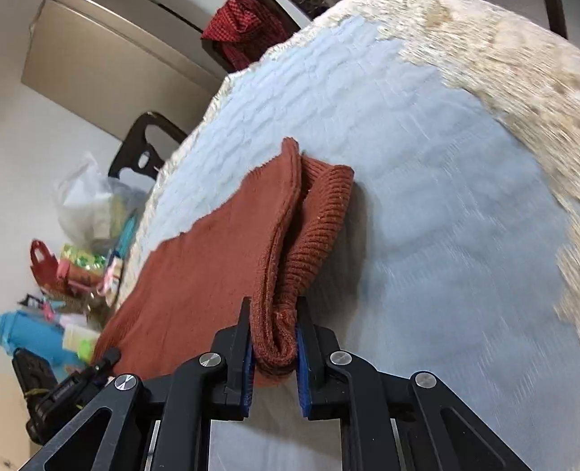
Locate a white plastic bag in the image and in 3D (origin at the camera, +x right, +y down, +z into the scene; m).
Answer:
[89, 200], at (-0.719, -0.128, 0.802)

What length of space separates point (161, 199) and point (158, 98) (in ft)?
2.569

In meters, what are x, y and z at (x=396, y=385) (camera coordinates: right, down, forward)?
(0.033, 0.045, 0.070)

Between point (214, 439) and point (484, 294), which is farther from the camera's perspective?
point (214, 439)

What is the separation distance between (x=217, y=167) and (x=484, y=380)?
1.276 feet

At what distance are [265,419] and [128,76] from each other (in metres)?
1.335

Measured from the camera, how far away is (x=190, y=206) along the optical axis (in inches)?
15.52

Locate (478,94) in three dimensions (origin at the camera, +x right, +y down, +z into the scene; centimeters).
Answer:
(11.9, -8.6, 12.6)

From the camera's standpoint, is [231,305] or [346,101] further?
[346,101]

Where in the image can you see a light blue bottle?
(34, 334)

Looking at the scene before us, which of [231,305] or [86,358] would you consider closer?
[231,305]

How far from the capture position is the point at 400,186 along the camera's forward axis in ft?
0.491

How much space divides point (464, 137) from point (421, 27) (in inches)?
6.00

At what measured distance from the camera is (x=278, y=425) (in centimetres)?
13.1

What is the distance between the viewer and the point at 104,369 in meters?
0.245

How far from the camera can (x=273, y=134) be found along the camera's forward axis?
299mm

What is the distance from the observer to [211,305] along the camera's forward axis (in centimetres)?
19.6

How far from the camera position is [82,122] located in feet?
3.413

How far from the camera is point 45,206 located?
2.597ft
